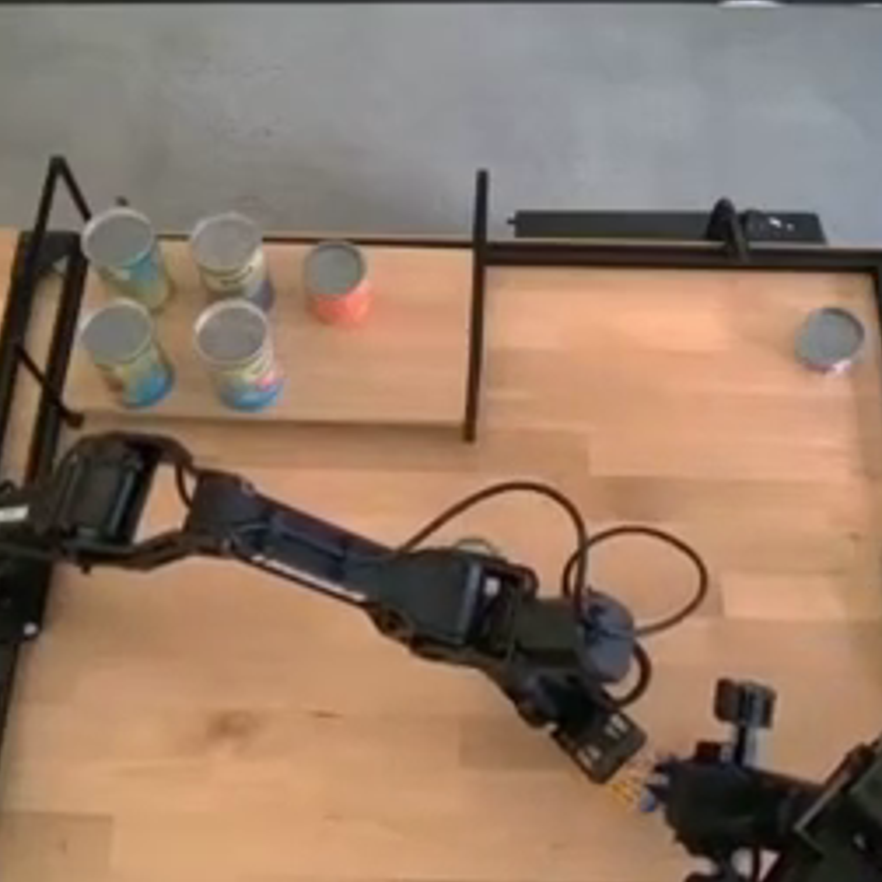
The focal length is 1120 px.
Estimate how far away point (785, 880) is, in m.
0.736
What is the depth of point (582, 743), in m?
0.866
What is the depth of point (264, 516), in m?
0.734
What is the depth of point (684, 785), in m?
0.800
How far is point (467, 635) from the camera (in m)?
0.793
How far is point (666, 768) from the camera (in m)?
0.906
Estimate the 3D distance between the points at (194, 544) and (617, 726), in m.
0.360
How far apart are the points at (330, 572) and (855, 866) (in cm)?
39.3
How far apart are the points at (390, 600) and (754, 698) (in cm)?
29.9
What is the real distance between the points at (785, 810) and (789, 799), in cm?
0.8
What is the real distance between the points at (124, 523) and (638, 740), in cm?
41.5
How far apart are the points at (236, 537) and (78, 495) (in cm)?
10.7
